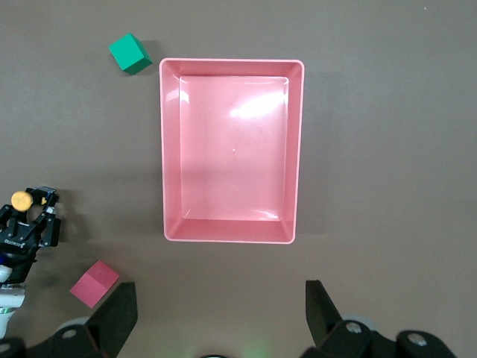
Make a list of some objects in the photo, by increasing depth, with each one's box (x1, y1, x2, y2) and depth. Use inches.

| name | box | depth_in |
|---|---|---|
| green cube | [109, 33, 153, 75] | 20.5 |
| pink plastic tray | [159, 58, 304, 244] | 23.2 |
| pink cube | [70, 260, 119, 308] | 23.6 |

